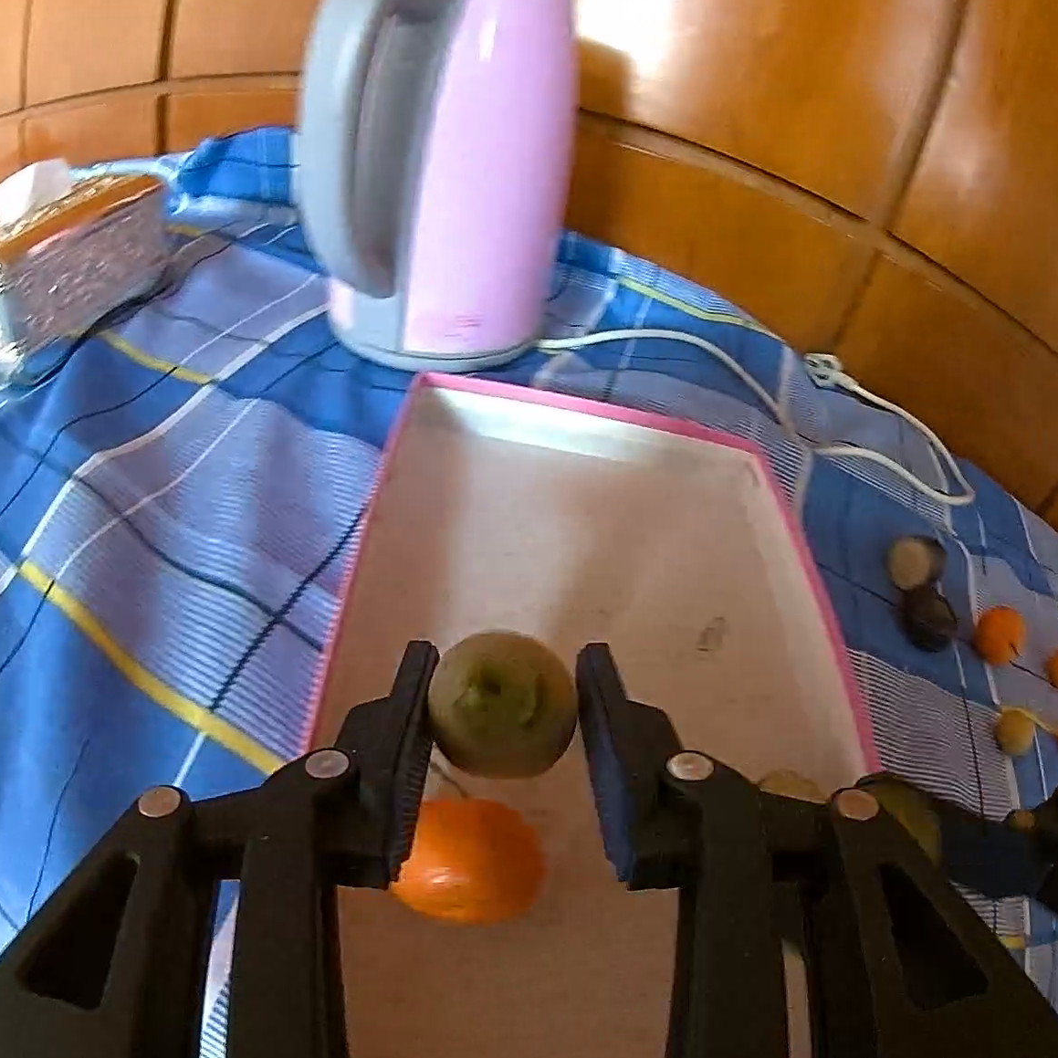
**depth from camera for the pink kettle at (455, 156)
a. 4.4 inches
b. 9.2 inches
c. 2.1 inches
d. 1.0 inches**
b. 9.2 inches

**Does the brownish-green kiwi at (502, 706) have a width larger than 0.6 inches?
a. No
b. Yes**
b. Yes

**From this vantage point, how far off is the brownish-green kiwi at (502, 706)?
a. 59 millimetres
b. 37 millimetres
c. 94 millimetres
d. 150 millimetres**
c. 94 millimetres

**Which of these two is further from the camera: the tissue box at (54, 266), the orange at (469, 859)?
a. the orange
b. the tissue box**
b. the tissue box

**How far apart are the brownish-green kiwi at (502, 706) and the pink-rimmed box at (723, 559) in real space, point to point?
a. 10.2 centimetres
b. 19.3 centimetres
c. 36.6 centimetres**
b. 19.3 centimetres

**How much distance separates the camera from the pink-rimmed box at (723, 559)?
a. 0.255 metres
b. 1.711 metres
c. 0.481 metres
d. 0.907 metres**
a. 0.255 metres

